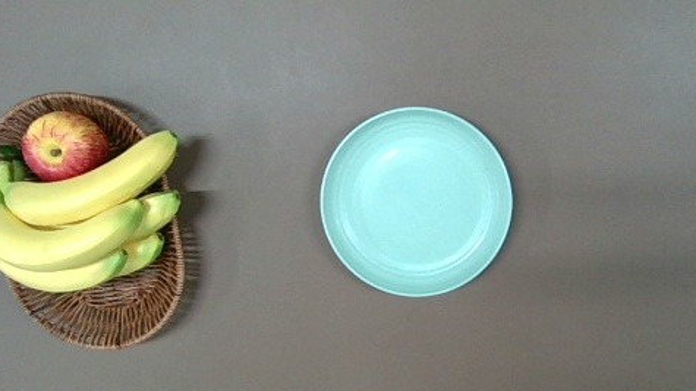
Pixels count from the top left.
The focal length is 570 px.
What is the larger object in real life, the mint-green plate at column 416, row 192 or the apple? the mint-green plate
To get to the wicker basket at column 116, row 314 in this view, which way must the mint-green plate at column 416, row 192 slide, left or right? left
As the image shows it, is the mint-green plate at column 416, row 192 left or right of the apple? right
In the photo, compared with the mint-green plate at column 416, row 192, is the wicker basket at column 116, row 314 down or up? down
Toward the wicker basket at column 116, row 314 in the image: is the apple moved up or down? down
